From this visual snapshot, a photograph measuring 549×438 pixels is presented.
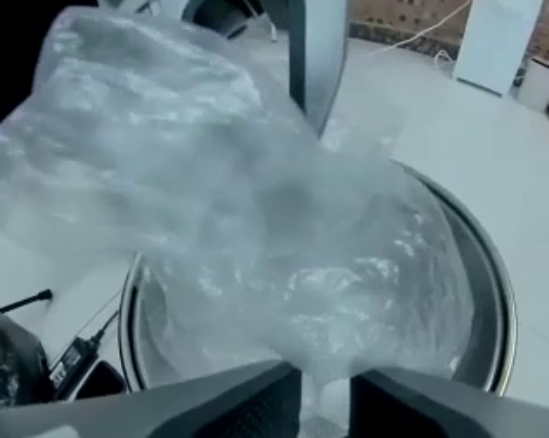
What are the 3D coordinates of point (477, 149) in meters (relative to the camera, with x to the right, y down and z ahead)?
(0.641, -0.238, 0.675)

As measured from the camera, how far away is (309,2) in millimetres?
97

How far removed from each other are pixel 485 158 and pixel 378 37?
143.5 centimetres

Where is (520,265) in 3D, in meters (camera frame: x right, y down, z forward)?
(0.523, 0.097, 0.403)

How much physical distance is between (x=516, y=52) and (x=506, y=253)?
1.10 meters

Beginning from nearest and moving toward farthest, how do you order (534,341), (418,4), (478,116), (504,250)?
(534,341)
(504,250)
(478,116)
(418,4)

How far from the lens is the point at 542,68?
738 mm

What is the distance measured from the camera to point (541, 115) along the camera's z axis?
2.737ft

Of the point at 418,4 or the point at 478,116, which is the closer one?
the point at 478,116

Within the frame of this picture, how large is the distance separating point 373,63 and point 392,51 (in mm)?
367

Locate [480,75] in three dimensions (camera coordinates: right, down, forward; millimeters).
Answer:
(985, -749, 963)

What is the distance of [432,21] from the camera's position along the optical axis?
1251 mm

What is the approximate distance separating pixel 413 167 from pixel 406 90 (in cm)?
56.7

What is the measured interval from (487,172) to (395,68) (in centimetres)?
88.2

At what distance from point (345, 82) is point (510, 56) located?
815 mm

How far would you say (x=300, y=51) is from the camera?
10.8 cm

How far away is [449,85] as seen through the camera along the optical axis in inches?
40.27

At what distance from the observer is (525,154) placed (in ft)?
2.11

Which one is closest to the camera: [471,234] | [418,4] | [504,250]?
[471,234]

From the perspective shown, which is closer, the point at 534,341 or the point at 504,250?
the point at 534,341

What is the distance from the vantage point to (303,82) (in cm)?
11.2

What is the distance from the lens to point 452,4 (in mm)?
1093
